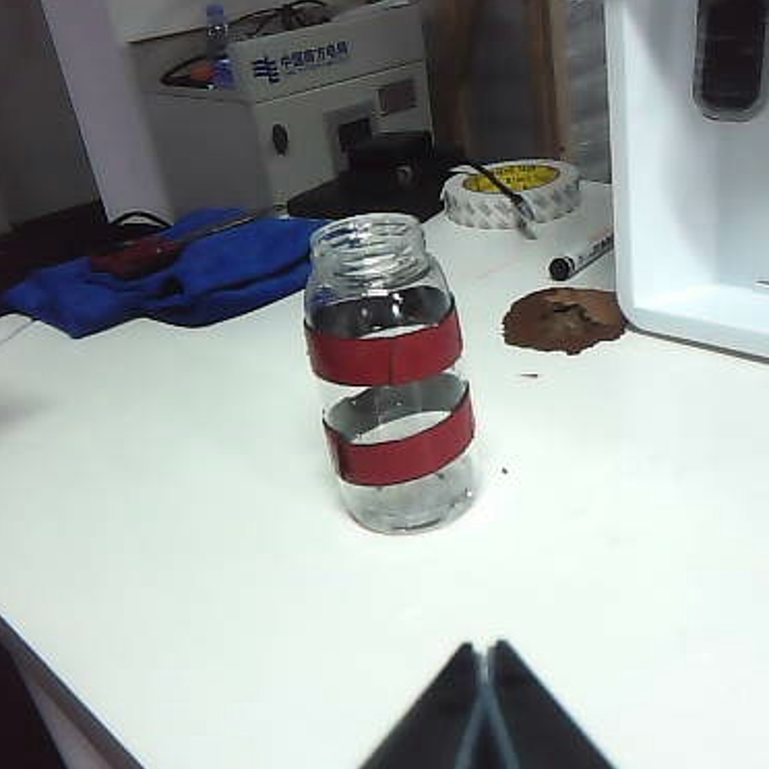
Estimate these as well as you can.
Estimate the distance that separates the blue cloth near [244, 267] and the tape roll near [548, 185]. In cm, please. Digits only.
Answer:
26.5
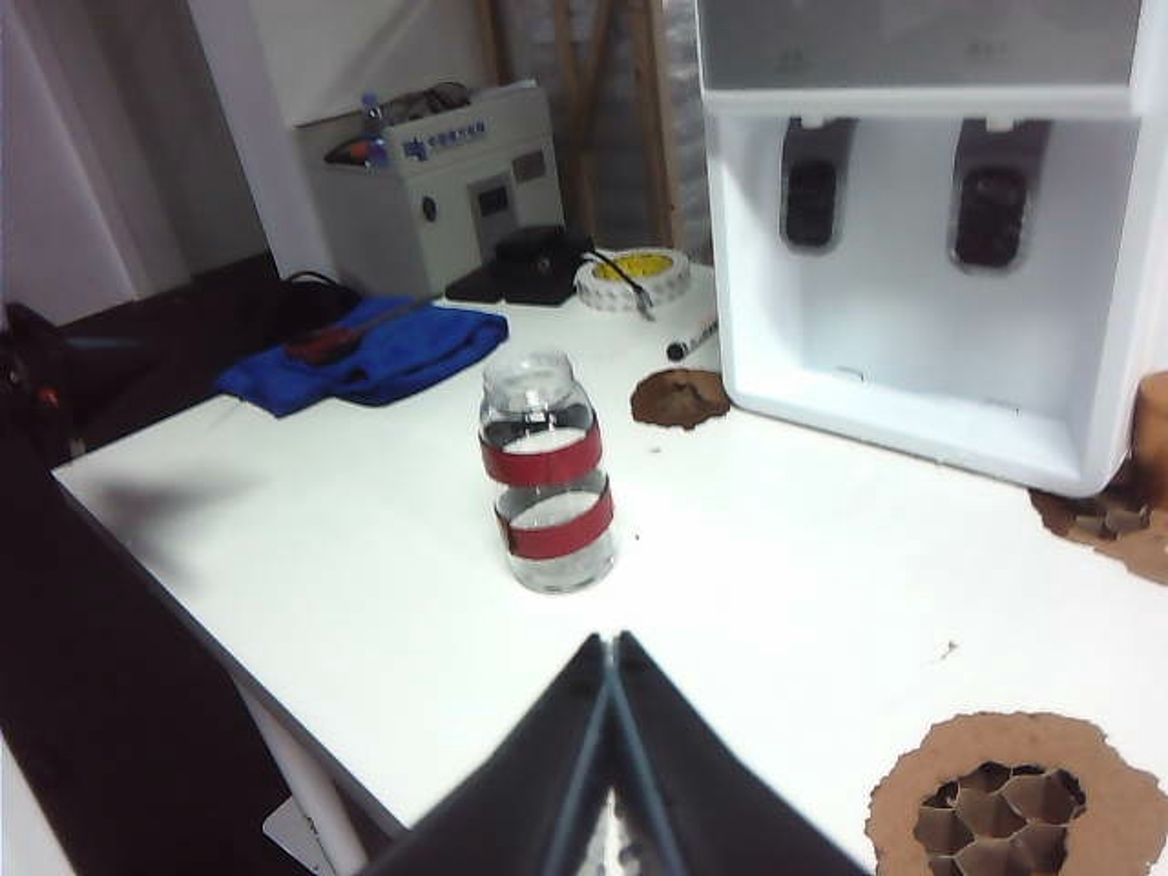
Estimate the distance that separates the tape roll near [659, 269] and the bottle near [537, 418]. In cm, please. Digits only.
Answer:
48.9
